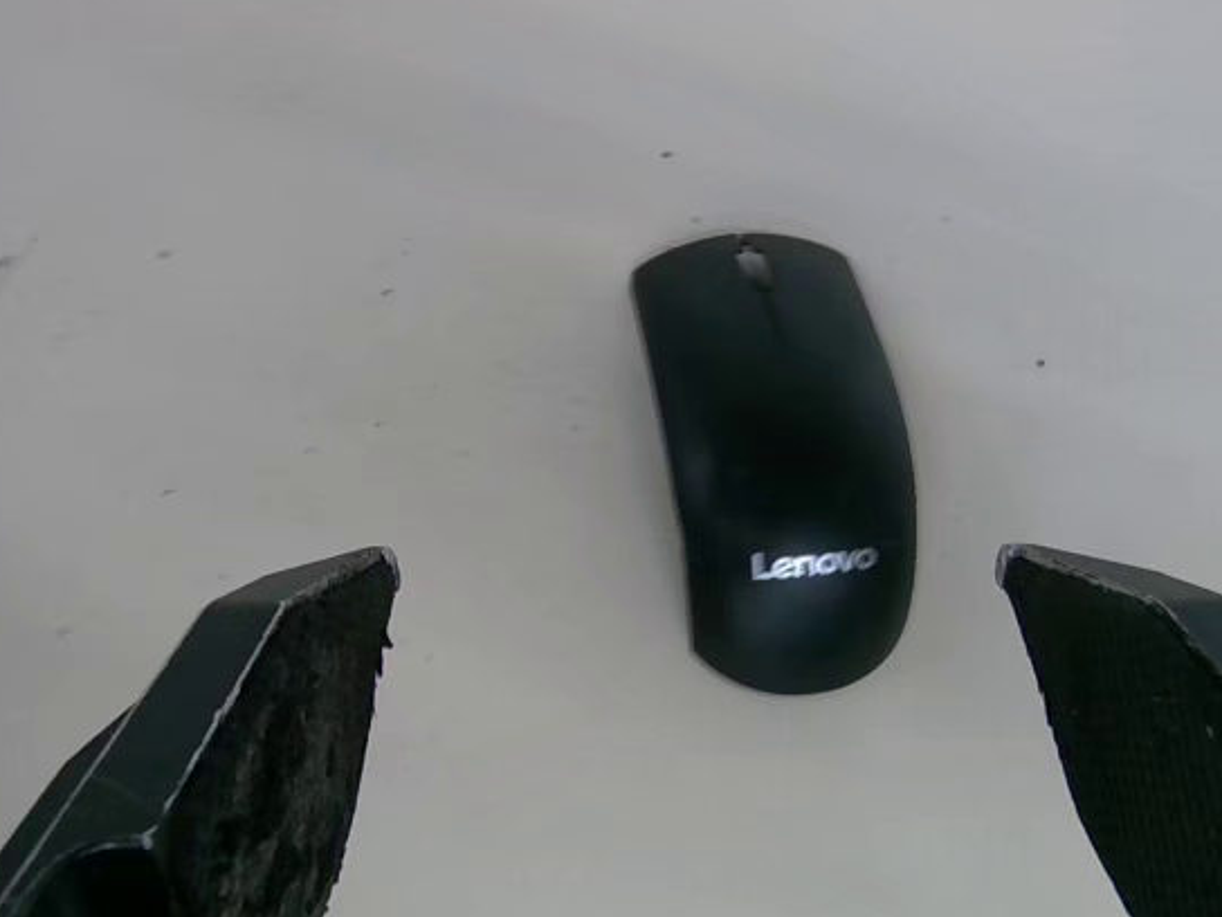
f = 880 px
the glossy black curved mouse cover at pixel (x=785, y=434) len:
10.6 cm
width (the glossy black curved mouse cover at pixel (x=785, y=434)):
5.1 cm
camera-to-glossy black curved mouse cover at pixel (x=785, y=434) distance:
18.2 cm
